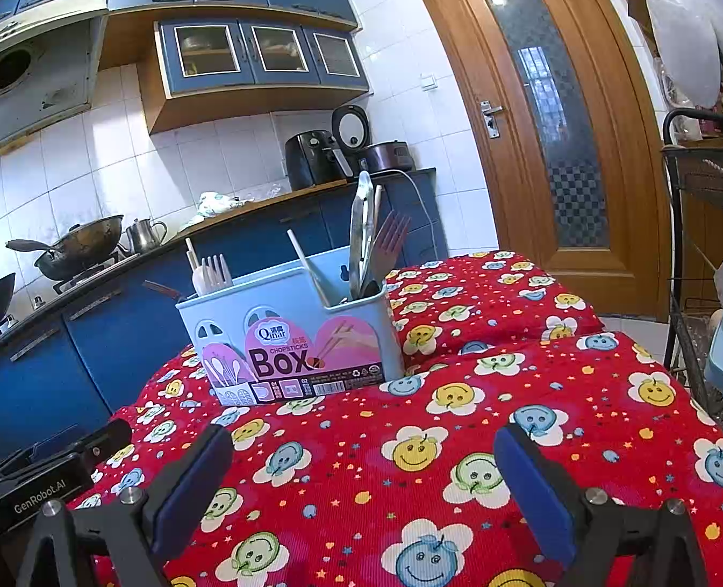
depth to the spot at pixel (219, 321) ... 10 inches
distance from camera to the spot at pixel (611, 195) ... 42 inches
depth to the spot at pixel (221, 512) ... 6 inches
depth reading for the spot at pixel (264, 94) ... 48 inches
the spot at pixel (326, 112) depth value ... 68 inches
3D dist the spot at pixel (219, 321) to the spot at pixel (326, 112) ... 72 inches
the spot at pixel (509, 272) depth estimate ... 17 inches
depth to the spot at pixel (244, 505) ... 6 inches
